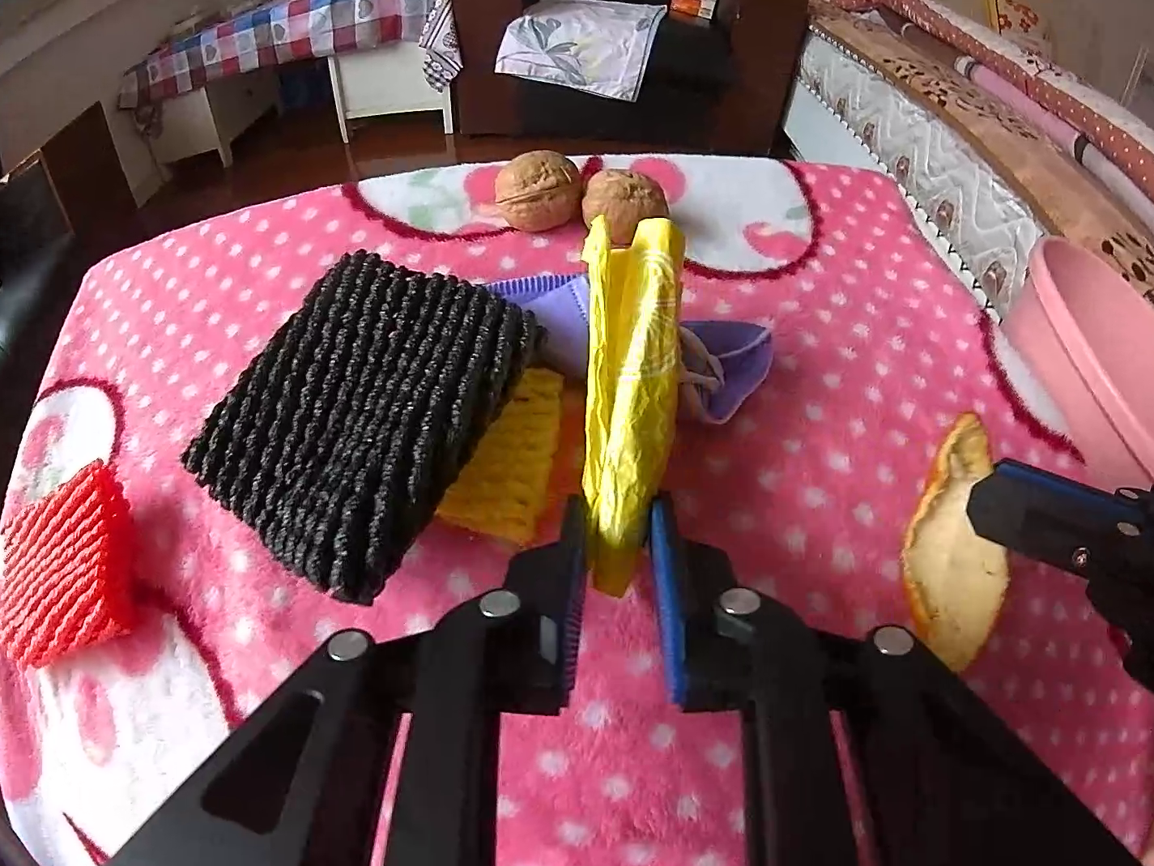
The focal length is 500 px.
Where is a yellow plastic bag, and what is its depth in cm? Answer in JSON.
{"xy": [632, 399], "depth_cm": 11.7}
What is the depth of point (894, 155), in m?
0.77
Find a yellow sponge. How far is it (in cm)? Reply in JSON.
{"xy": [496, 494], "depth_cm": 12.9}
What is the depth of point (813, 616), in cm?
12.6
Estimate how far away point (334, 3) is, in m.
0.88
